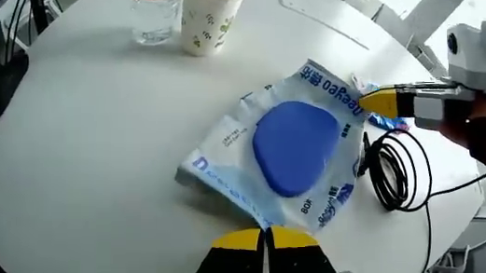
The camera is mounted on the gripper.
How wide is the blue disc from the gripper's point of view?
=> 7.0 cm
